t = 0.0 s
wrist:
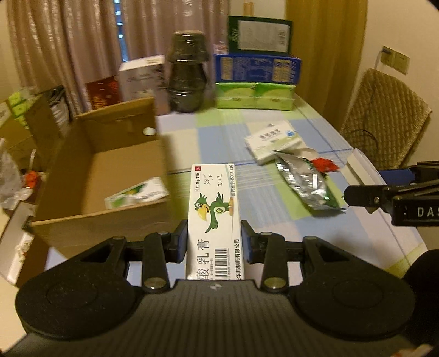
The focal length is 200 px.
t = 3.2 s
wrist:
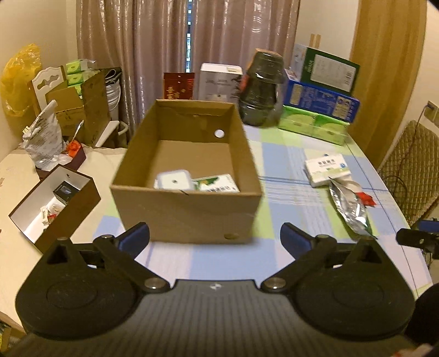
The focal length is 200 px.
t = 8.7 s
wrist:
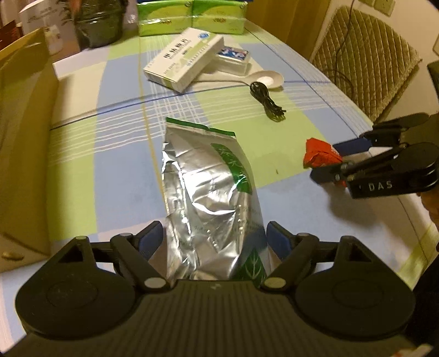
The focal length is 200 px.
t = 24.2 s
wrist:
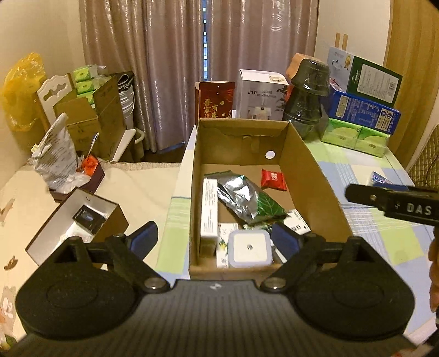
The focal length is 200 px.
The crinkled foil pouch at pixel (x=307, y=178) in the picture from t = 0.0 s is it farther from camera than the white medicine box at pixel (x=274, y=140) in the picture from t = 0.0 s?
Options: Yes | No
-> No
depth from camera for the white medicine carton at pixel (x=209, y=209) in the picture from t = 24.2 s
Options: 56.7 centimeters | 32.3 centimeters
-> 32.3 centimeters
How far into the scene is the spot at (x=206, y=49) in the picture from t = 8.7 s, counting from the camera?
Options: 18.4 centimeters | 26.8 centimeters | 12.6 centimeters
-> 26.8 centimeters
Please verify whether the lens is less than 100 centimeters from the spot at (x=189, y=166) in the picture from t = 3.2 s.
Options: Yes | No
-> Yes
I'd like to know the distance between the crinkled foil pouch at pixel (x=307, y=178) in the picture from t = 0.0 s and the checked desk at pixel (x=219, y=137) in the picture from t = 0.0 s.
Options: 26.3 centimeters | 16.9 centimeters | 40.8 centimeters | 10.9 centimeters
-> 26.3 centimeters
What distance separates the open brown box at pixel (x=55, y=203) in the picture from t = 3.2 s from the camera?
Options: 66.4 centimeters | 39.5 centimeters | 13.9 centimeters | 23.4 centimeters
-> 66.4 centimeters
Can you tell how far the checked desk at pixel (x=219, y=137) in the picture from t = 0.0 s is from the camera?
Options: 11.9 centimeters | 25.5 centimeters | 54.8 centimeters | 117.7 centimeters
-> 54.8 centimeters
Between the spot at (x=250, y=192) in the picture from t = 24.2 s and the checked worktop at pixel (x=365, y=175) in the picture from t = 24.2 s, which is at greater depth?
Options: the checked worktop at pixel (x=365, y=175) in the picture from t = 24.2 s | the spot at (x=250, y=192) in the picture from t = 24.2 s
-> the checked worktop at pixel (x=365, y=175) in the picture from t = 24.2 s
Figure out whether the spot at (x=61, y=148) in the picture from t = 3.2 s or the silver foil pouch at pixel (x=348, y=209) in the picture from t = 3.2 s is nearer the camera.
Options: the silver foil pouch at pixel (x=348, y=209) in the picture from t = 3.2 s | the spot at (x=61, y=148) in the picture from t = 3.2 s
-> the silver foil pouch at pixel (x=348, y=209) in the picture from t = 3.2 s
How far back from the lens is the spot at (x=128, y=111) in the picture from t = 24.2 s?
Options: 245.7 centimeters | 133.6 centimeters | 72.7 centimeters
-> 133.6 centimeters
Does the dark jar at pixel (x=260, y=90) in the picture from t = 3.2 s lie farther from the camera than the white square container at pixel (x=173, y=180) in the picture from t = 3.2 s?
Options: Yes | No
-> Yes
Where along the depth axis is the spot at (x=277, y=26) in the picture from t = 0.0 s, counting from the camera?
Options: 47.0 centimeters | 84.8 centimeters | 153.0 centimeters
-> 47.0 centimeters
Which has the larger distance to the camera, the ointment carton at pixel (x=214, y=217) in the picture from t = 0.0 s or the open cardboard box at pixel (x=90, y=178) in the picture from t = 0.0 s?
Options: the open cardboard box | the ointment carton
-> the open cardboard box
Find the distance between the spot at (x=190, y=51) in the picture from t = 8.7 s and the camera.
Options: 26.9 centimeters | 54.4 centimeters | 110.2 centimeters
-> 26.9 centimeters
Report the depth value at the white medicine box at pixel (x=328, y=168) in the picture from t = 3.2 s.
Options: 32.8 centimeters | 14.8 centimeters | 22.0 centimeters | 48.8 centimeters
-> 48.8 centimeters
